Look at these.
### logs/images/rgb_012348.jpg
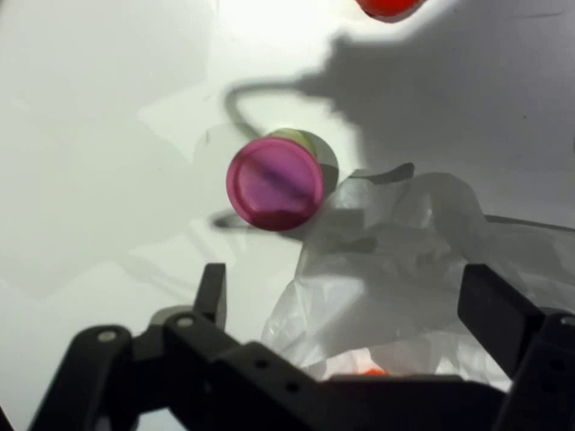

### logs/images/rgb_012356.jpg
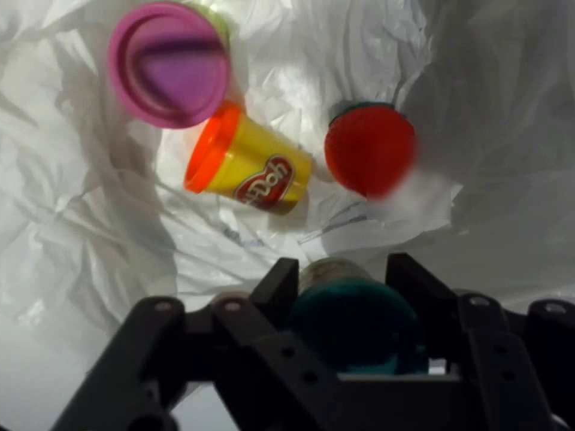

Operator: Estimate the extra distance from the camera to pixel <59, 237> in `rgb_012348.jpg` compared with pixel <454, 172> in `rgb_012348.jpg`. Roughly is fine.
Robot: 60 mm farther.
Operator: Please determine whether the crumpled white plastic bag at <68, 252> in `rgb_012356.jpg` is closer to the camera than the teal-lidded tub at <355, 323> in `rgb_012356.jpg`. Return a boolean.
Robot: false
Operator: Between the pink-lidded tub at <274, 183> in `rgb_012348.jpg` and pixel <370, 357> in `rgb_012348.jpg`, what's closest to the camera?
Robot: The pink-lidded tub at <274, 183> in `rgb_012348.jpg` sits closer.
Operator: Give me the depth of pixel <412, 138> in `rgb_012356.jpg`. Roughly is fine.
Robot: Pixel <412, 138> in `rgb_012356.jpg` sits about 223 mm away.
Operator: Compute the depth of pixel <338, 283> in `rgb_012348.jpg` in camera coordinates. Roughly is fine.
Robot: That's 243 mm.
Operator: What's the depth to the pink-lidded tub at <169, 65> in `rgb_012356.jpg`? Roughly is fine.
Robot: 180 mm from the camera.
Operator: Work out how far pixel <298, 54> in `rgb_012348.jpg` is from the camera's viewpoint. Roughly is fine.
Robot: Its depth is about 251 mm.
